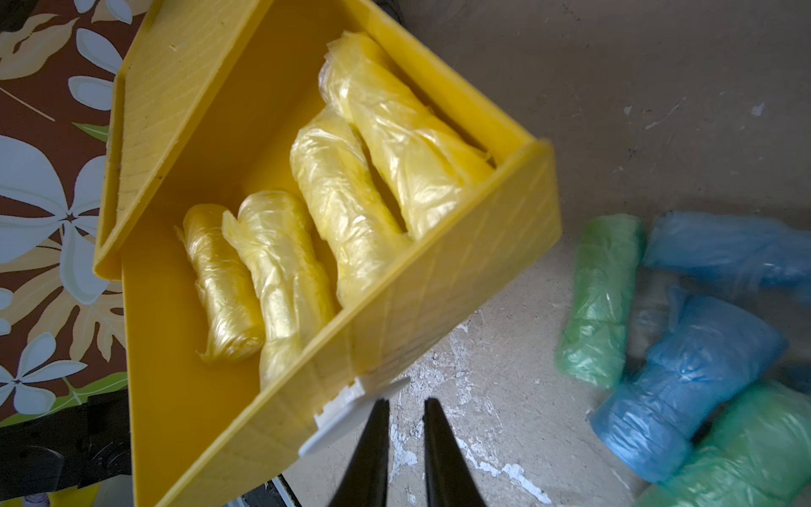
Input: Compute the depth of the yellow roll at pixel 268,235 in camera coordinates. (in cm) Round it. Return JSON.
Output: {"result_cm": 14}
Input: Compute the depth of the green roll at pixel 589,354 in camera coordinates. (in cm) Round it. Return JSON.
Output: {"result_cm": 18}
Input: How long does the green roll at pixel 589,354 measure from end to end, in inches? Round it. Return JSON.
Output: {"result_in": 4}
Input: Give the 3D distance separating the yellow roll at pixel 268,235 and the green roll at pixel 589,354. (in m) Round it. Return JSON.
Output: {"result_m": 0.20}
